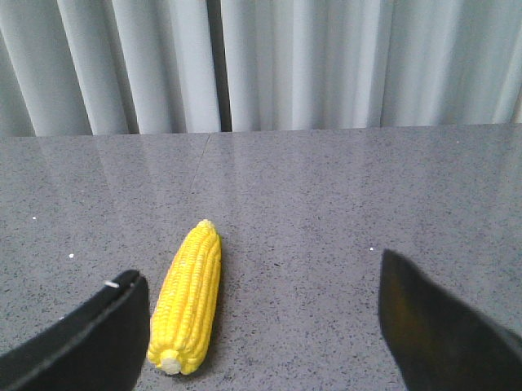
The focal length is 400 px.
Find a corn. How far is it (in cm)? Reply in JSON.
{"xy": [182, 319], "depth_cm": 31.4}
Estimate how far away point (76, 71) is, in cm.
69.3
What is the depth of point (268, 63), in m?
0.70
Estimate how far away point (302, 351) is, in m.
0.34
